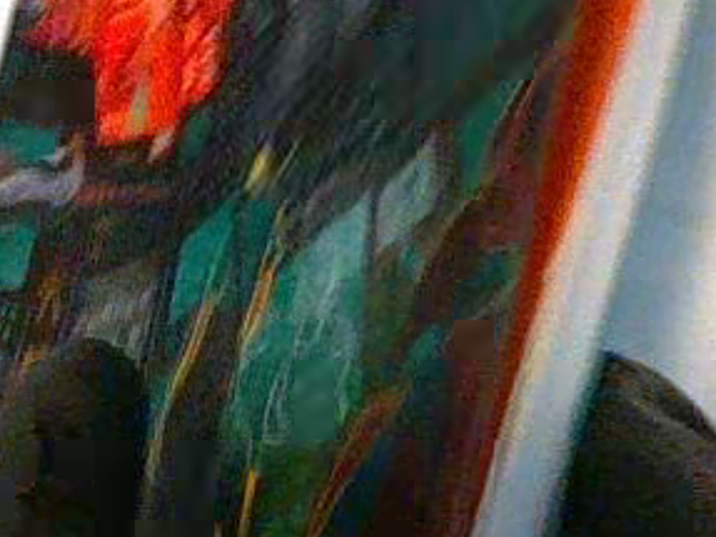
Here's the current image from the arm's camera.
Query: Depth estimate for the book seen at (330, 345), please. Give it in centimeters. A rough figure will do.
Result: Roughly 11 centimeters.
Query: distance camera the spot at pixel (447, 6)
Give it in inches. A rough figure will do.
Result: Its depth is about 4 inches.
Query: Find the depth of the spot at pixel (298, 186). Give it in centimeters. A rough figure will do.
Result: Its depth is about 13 centimeters.
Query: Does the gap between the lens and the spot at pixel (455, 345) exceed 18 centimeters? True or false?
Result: False
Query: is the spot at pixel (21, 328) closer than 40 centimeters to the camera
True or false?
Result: True
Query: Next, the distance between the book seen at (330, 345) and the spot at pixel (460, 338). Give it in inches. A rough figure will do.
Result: I'd say 1 inch.
